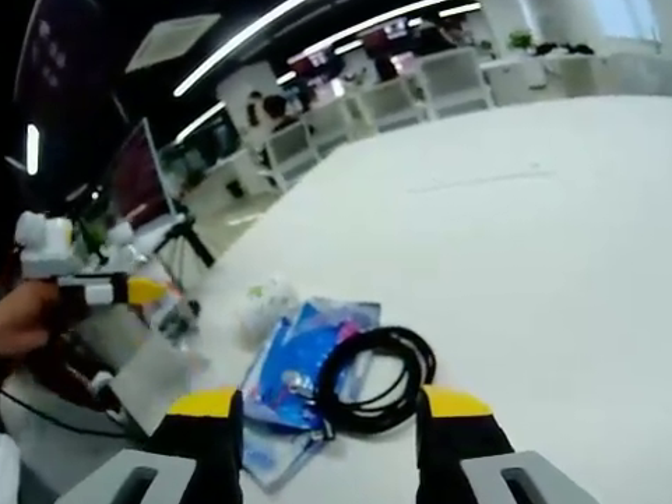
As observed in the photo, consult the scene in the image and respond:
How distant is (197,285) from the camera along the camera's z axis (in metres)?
0.623

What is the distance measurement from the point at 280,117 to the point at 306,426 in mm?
2514

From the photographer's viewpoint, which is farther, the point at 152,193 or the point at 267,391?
the point at 152,193

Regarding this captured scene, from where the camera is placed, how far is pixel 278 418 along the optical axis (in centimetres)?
22.6

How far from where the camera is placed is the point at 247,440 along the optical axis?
0.750 feet

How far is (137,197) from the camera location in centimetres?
61.9

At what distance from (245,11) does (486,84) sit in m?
3.183

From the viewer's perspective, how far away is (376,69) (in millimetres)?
2689

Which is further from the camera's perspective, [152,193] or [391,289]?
[152,193]

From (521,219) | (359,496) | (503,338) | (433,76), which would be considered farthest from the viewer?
(433,76)

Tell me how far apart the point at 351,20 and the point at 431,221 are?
437.8 cm

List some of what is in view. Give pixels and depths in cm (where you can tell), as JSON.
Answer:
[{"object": "blue packet", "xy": [294, 351], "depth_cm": 29.5}, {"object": "crumpled pale wad", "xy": [267, 306], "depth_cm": 36.2}, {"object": "bottle", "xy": [173, 317], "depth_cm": 30.4}, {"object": "coiled black cable", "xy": [375, 376]}, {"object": "table", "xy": [584, 239]}]

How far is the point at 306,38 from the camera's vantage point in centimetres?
347.8

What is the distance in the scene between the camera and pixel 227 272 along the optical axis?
609mm

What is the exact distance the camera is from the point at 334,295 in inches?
15.51

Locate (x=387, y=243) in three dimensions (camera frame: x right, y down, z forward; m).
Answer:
(0.079, -0.013, 0.447)

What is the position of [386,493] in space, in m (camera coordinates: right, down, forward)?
(0.040, 0.176, 0.161)

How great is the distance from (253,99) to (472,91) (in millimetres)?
2754
